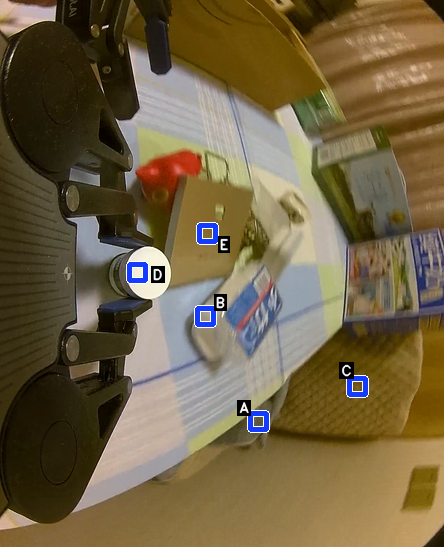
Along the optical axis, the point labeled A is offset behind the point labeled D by 0.477 meters.
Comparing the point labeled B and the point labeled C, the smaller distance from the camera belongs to the point labeled B.
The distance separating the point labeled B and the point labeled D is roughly 0.091 meters.
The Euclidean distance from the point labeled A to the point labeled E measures 0.603 meters.
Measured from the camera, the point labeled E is 0.203 meters away.
